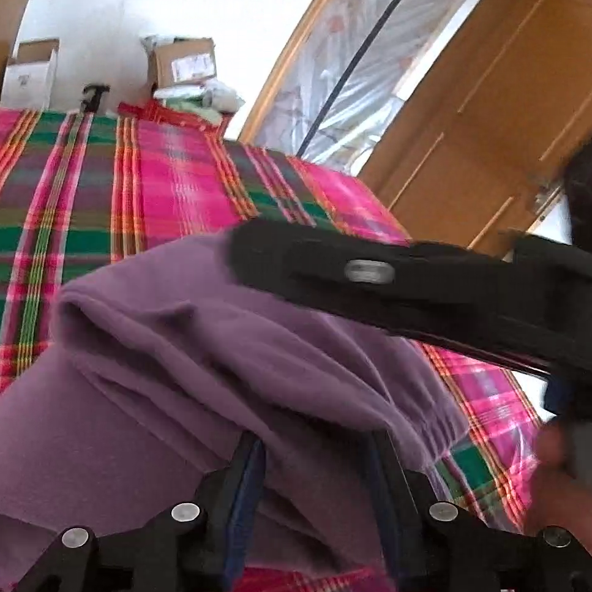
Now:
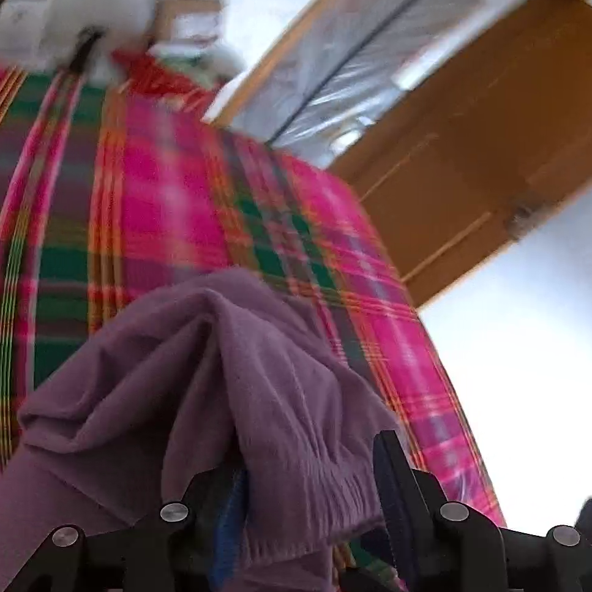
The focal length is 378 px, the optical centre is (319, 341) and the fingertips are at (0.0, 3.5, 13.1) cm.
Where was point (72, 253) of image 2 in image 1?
[96, 234]
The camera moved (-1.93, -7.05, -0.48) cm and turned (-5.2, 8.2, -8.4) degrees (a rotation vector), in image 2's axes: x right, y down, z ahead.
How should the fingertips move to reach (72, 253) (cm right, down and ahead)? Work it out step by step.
Match in image 1: (96, 234)
Lens distortion: too large to triangulate
Estimated depth ≈ 22.2 cm
Right of the camera ≈ -17.6 cm
Down from the camera ≈ -6.3 cm
Offset = (right, down, depth) − fingertips = (-17.6, -6.3, 22.2) − (0.0, 3.5, 13.1) = (-17.6, -9.8, 9.1) cm
Between the fingers? no
